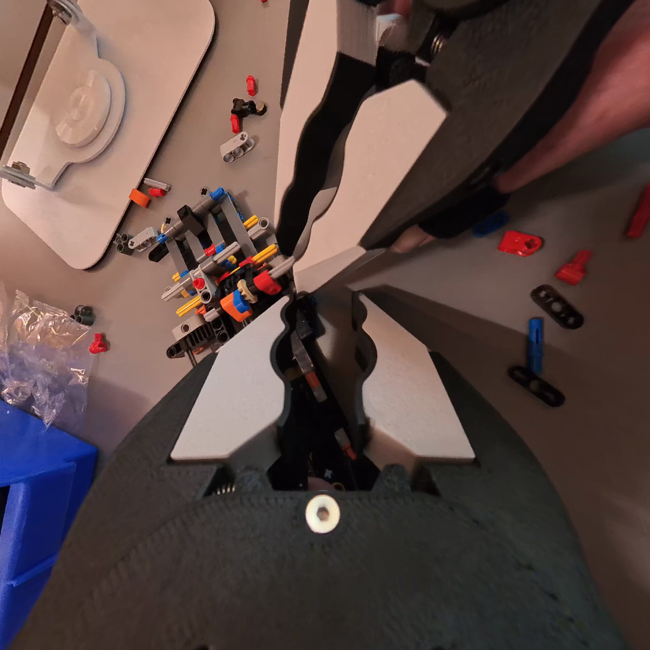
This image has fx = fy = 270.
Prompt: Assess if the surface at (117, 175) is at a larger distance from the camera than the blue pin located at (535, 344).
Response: yes

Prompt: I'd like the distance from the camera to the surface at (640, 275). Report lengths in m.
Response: around 0.116m

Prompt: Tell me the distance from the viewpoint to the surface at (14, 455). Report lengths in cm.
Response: around 17.3cm

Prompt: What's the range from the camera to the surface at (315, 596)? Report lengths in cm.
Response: around 4.0cm

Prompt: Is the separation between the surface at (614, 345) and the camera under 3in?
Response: no

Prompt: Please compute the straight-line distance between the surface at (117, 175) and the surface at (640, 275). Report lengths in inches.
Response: around 12.9in

